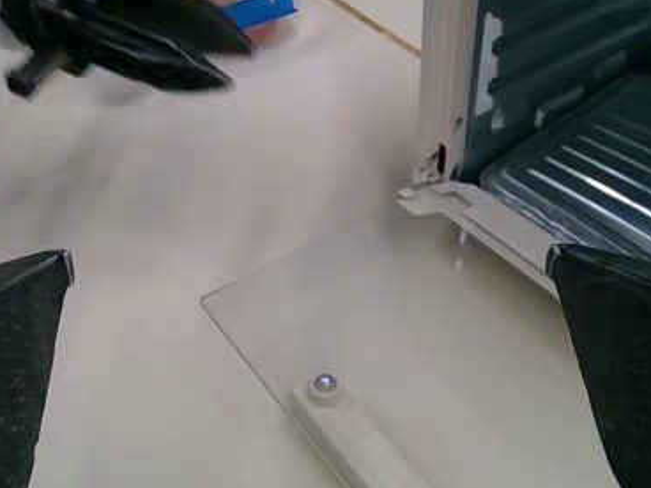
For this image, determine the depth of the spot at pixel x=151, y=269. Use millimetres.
The depth is 379 mm.

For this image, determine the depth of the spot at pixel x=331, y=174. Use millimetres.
The depth is 428 mm.

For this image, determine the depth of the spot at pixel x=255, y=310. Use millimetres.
The depth is 350 mm.

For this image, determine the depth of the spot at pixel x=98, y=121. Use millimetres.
The depth is 491 mm.

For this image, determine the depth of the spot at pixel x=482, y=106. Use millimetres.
The depth is 349 mm.

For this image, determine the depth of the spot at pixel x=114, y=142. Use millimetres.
The depth is 470 mm.

